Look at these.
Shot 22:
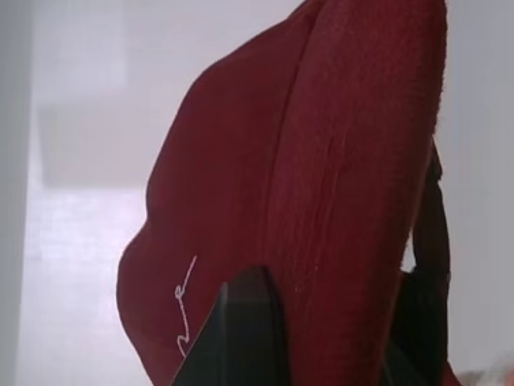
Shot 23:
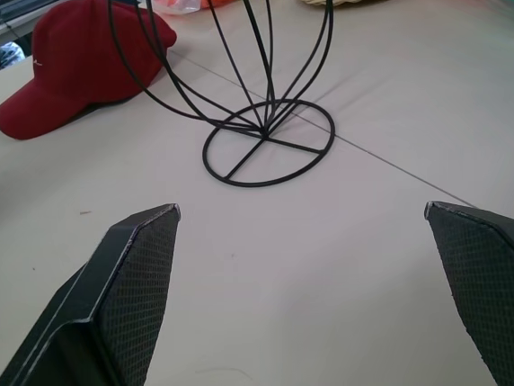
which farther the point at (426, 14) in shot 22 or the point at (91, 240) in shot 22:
The point at (91, 240) in shot 22
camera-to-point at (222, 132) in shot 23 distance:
36 centimetres
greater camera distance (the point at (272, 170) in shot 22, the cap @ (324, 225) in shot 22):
The point at (272, 170) in shot 22
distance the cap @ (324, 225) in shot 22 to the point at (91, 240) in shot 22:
63 centimetres
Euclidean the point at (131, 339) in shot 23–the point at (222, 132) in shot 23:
31 centimetres
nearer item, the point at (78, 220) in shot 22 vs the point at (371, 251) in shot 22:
The point at (371, 251) in shot 22
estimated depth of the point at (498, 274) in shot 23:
7 centimetres
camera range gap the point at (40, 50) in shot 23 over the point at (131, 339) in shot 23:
37 centimetres
